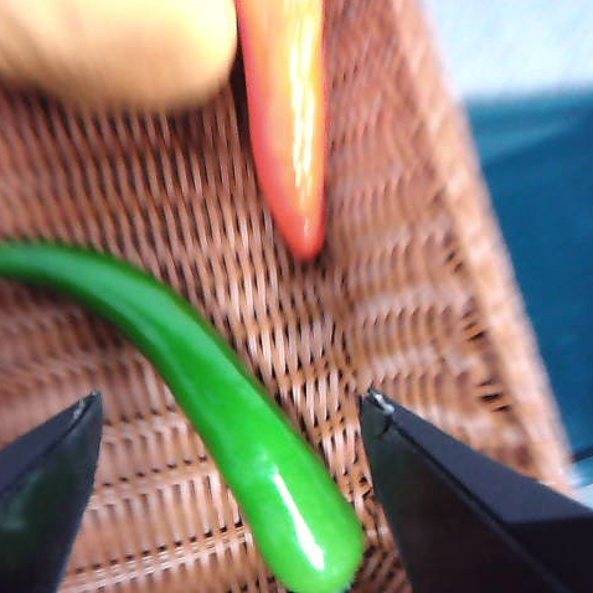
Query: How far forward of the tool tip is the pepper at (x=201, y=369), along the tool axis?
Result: 1.8in
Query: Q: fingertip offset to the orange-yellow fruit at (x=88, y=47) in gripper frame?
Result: 1.7in left, 3.2in up, 3.0in forward
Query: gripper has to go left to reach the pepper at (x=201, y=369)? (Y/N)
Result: Y
